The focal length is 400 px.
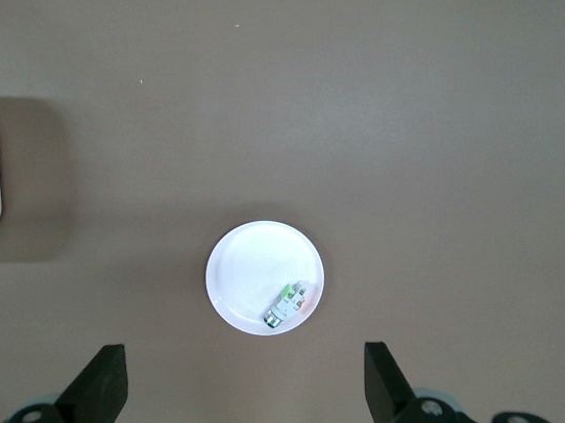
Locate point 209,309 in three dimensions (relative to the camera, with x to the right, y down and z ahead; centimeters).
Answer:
(-11.9, 15.9, 65.3)

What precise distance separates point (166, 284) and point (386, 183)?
38.4cm

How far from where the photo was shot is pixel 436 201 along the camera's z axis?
63.9cm

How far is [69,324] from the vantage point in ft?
2.135

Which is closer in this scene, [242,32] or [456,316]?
[242,32]

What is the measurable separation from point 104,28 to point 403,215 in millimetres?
539

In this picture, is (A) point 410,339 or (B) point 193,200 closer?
(B) point 193,200

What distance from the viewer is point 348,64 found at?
1.989ft

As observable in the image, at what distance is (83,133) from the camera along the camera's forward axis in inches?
24.01

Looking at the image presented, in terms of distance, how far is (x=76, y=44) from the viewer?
1.940 ft

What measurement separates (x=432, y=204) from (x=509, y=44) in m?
0.267

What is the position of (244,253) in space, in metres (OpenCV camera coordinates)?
(-0.060, 0.066, 0.637)

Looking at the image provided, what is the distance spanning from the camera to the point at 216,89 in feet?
1.988

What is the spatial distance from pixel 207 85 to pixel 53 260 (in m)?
0.372

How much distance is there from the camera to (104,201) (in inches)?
24.61

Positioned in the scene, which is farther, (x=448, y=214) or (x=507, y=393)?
(x=507, y=393)

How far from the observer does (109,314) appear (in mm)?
650

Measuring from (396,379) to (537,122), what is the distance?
64.8 centimetres

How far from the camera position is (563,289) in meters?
0.664

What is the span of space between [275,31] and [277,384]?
0.563 m

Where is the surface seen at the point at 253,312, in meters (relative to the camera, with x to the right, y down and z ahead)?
(-0.046, 0.161, 0.650)
